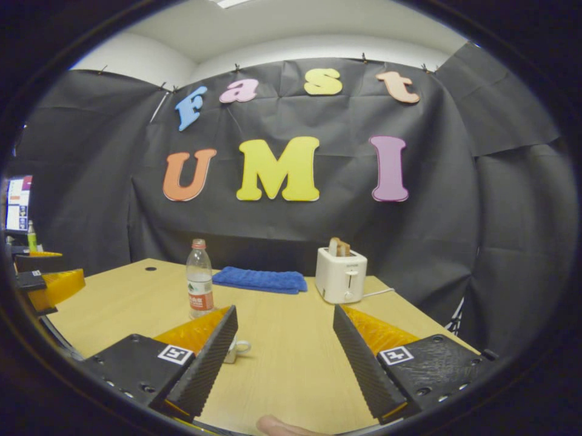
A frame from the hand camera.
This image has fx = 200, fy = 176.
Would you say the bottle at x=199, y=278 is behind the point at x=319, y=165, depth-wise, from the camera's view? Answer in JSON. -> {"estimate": false}
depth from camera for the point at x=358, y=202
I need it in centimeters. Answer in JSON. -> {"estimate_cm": 73.1}
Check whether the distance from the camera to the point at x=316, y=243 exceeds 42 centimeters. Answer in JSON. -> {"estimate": true}
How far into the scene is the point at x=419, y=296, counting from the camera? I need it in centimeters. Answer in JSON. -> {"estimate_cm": 62.9}
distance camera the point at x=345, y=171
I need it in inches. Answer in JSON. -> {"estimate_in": 29.5}
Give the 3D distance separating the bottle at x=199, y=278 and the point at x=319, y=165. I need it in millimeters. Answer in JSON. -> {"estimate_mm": 656}
